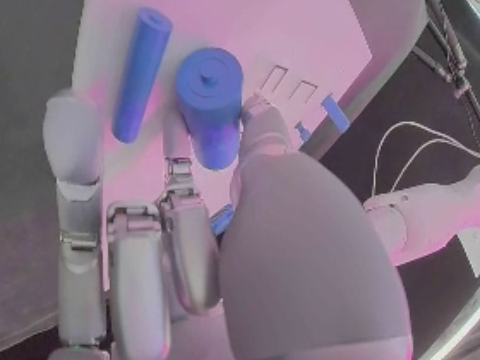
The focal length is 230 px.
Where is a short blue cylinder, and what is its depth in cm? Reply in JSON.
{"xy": [151, 35], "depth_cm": 7.3}
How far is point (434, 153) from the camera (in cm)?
62.1
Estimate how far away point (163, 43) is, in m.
0.08
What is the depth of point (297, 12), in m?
0.14
